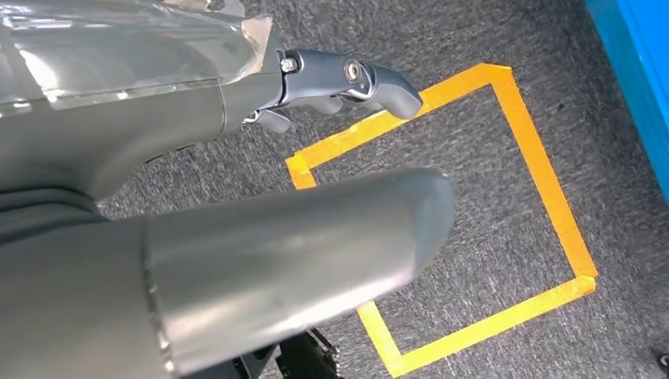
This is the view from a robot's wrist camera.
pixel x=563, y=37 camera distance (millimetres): 612
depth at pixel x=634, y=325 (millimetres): 689
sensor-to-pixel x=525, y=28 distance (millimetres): 606
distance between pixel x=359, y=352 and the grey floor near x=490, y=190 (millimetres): 404
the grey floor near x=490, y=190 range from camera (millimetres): 636
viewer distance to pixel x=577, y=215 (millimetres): 652
